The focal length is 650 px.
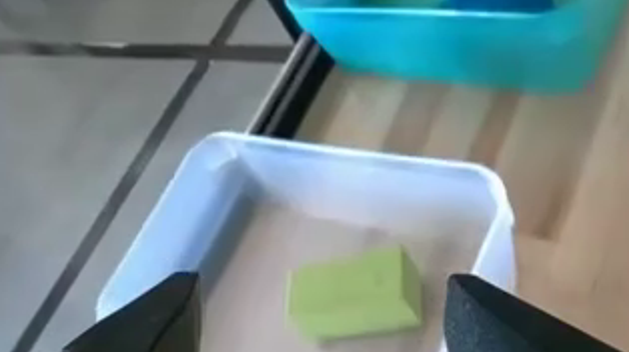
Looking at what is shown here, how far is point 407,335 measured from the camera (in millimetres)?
318

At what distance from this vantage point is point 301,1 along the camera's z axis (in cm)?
42.9

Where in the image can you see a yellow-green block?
(353, 293)

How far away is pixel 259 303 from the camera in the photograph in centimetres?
37.0

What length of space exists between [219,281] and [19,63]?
2.769 m

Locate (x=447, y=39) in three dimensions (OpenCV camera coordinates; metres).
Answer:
(0.073, -0.075, 0.365)

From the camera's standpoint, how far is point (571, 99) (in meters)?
0.361

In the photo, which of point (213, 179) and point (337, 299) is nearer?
point (337, 299)

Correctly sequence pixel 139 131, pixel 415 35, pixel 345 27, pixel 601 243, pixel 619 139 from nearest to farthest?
pixel 601 243 < pixel 619 139 < pixel 415 35 < pixel 345 27 < pixel 139 131

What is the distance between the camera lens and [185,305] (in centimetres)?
9.0

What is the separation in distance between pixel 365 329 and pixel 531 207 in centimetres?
10.4

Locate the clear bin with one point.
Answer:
[229, 209]

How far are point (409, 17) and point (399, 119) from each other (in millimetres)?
71

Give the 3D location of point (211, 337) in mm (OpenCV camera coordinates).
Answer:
(-60, 94, 370)

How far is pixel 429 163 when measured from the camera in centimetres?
29.2

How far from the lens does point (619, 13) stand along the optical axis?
0.371 metres

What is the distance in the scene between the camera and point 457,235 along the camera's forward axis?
335mm

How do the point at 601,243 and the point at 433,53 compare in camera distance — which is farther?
the point at 433,53

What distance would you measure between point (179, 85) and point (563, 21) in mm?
1893
